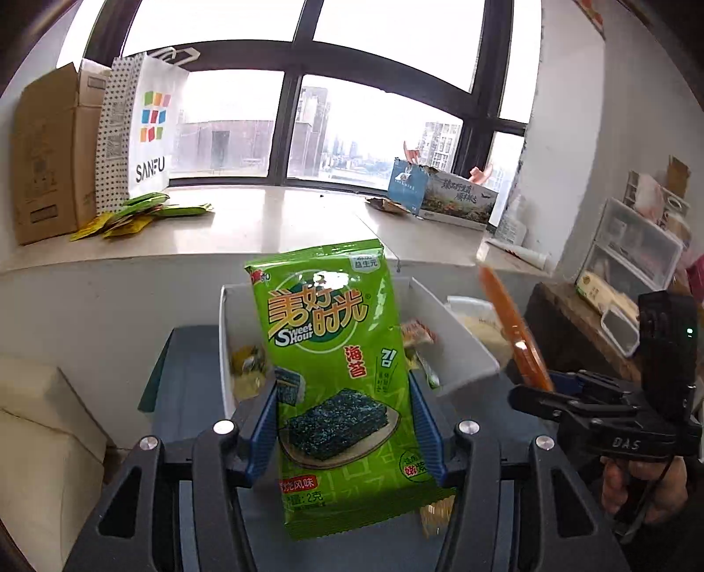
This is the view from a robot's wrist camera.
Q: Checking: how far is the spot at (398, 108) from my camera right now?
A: 30.7 inches
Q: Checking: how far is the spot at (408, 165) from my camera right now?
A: 30.5 inches
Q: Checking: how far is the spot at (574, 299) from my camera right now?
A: 22.1 inches
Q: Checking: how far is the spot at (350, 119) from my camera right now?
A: 30.5 inches
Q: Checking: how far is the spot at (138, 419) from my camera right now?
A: 19.5 inches
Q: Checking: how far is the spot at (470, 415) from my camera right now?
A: 14.0 inches
